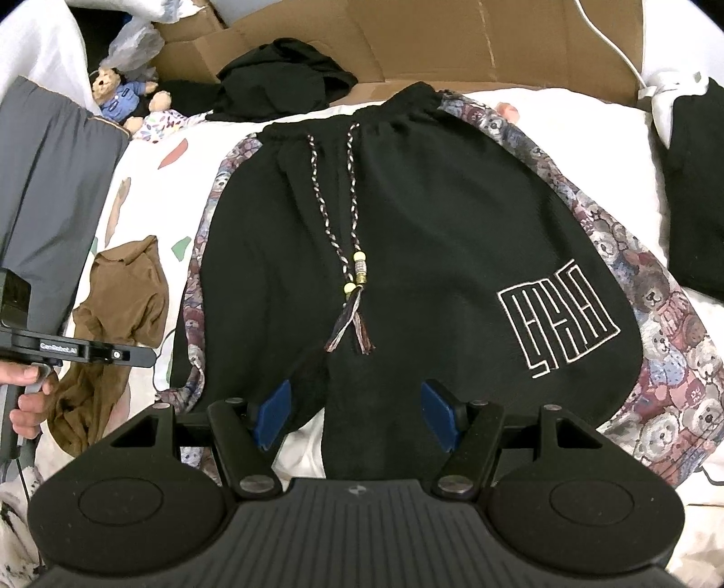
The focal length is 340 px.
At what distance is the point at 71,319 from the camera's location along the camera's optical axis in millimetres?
550

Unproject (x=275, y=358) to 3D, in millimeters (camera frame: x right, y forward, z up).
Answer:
(-78, 301, -48)

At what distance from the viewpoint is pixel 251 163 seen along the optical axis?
45.7 centimetres

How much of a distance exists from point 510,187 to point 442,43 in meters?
0.312

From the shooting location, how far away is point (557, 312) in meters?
0.232

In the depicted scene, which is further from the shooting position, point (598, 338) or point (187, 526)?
point (598, 338)

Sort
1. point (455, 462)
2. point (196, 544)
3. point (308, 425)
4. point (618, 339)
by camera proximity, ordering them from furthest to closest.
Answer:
point (308, 425) → point (618, 339) → point (455, 462) → point (196, 544)

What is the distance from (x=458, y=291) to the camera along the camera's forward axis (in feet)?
0.885

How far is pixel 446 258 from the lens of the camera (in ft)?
0.936

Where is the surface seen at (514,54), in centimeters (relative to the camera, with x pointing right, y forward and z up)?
(23.0, 35.5, 37.4)

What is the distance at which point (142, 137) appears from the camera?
62.2 cm

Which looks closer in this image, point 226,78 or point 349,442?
point 349,442

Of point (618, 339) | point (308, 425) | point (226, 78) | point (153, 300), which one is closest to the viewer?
point (618, 339)

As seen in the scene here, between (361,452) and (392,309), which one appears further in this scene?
(392,309)

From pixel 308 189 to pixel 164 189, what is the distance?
358mm

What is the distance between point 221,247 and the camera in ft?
1.339

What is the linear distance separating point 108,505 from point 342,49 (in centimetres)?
68.8

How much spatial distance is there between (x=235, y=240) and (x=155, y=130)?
558mm

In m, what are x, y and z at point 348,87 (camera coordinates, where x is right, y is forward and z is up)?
(-0.022, 0.533, 0.410)

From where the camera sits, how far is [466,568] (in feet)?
0.116

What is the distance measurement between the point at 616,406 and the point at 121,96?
1106 mm

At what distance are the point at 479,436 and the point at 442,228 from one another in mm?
251

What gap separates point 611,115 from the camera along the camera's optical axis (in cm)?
28.4
